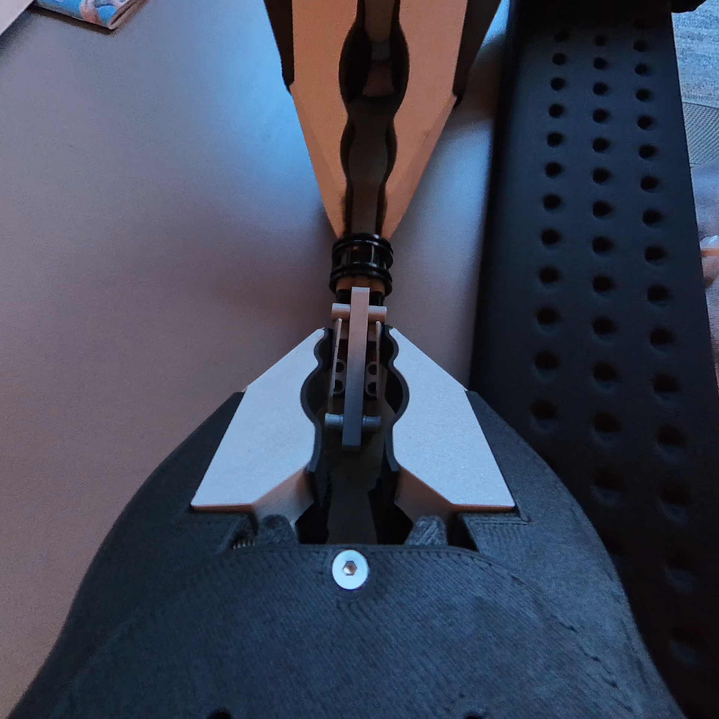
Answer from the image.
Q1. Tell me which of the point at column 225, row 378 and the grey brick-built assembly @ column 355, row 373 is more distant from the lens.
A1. The point at column 225, row 378 is more distant.

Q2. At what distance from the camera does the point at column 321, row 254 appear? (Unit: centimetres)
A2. The point at column 321, row 254 sits about 16.9 centimetres away.

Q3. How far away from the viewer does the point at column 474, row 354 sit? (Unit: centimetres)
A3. The depth is 14.7 centimetres.

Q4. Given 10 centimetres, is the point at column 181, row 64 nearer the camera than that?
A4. no

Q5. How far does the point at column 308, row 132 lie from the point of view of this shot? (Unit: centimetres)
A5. Maybe 12.7 centimetres.

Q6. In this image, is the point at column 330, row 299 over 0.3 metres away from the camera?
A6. no

